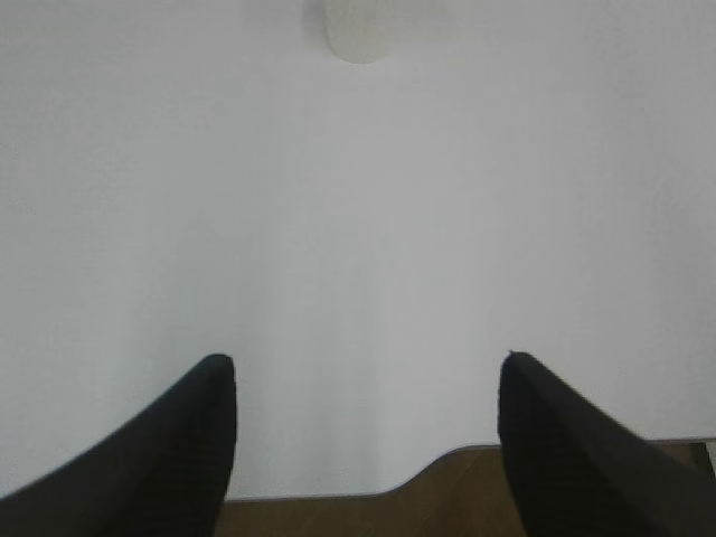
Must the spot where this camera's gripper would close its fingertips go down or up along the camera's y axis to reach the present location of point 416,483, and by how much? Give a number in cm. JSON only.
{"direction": "down", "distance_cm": 10.2}

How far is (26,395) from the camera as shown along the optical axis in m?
0.331

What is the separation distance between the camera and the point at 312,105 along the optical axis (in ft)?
1.467

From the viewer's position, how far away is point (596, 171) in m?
0.426

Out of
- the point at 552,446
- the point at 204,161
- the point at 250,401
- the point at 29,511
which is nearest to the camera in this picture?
the point at 29,511

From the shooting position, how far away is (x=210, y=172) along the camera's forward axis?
412 millimetres

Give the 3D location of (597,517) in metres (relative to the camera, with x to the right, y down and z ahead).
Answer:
(0.032, 0.036, 0.075)

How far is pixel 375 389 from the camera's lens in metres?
0.340

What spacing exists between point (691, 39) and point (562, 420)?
53.6cm

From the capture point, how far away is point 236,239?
0.386 m

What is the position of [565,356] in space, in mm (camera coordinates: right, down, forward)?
(133, 68, 355)

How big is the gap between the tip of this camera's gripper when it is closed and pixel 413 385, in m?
0.230

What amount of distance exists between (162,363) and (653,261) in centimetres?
33.9

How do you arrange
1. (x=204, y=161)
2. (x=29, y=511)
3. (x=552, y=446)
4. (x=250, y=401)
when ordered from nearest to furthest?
(x=29, y=511)
(x=552, y=446)
(x=250, y=401)
(x=204, y=161)

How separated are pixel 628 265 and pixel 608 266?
1.4 cm

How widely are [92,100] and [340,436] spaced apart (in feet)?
1.066

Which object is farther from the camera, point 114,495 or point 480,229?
point 480,229

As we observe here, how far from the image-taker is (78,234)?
15.10 inches

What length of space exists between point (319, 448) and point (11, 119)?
1.125 ft

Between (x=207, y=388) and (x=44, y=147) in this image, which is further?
(x=44, y=147)

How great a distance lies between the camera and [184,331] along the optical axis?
35.3 cm

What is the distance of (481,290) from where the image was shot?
1.231 ft

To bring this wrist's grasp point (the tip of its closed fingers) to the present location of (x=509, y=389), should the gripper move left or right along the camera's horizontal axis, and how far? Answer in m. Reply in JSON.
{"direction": "right", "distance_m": 0.028}

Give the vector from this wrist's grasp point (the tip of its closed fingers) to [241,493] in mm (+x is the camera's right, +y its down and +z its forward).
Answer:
(-68, 104, 189)

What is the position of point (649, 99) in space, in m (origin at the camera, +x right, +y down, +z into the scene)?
(0.243, -0.126, 0.463)

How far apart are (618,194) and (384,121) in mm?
187

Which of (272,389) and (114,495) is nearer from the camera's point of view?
(114,495)
